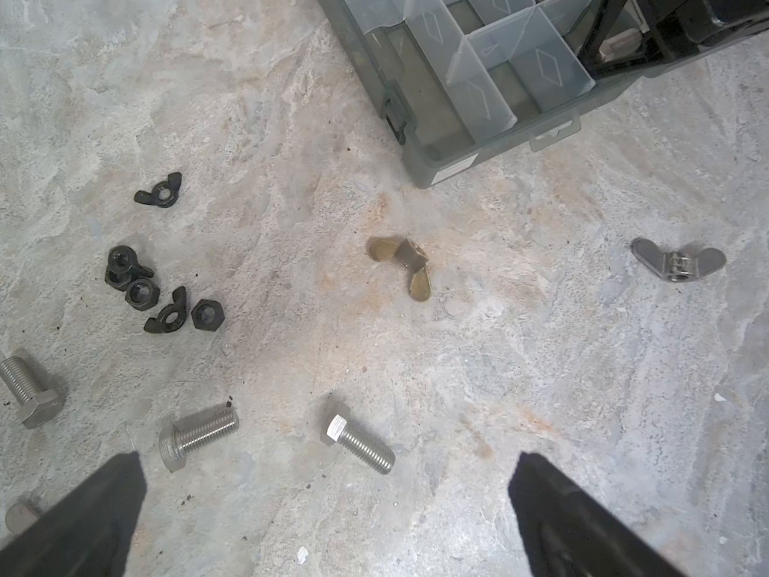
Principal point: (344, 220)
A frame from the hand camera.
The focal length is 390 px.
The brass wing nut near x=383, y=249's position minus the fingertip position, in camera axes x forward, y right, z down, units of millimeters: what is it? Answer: (204, 42, -47)
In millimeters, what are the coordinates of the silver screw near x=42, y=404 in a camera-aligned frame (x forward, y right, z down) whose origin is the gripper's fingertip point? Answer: (171, -192, 49)
